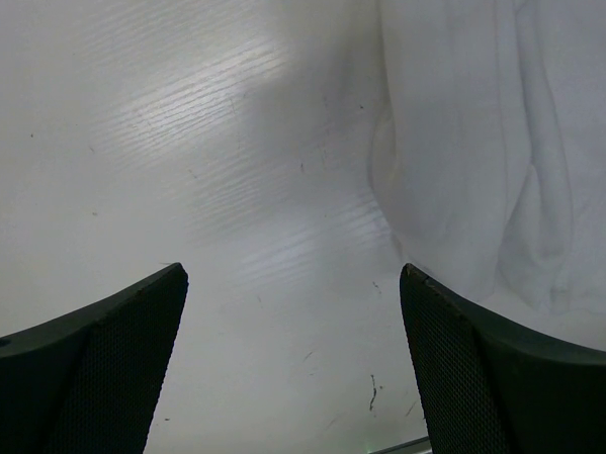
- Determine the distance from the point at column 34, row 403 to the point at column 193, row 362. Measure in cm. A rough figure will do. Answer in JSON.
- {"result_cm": 26}
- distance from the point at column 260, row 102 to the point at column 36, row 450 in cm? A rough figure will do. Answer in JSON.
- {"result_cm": 20}
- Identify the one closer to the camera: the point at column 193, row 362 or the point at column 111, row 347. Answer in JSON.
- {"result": "point at column 111, row 347"}
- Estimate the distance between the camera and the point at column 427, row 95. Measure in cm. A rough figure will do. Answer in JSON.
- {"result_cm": 23}
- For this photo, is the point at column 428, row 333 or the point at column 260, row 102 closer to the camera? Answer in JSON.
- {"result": "point at column 428, row 333"}
